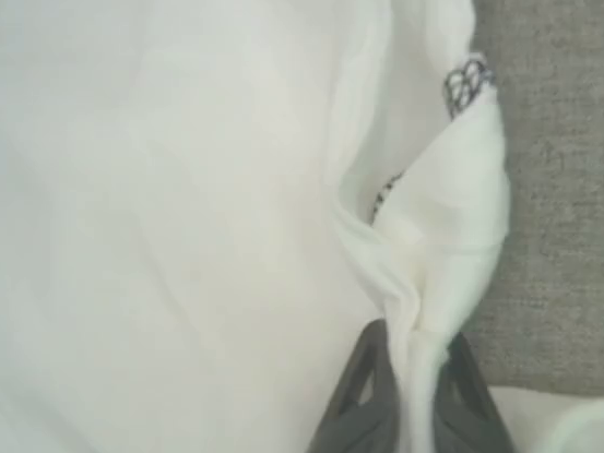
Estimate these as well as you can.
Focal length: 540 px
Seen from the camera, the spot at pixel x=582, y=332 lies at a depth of 8.9cm.
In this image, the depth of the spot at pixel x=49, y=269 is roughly 16.7cm.
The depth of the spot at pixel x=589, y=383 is 8.8cm.
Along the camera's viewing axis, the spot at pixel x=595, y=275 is 8.9cm out.
